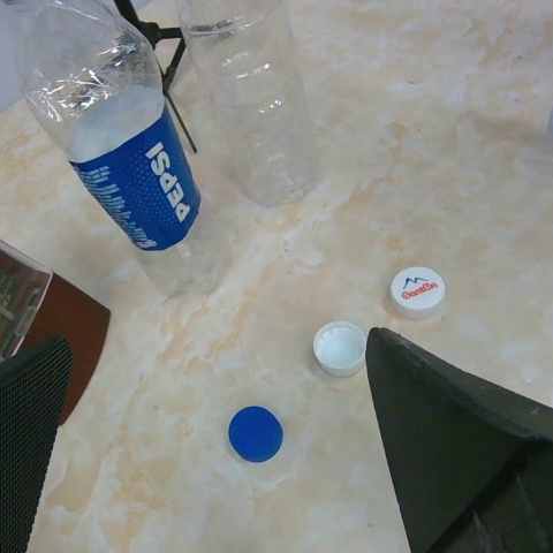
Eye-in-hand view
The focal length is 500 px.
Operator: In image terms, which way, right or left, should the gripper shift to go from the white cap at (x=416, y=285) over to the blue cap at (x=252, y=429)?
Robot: left
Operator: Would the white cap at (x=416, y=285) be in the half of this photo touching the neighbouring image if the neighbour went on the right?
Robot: yes
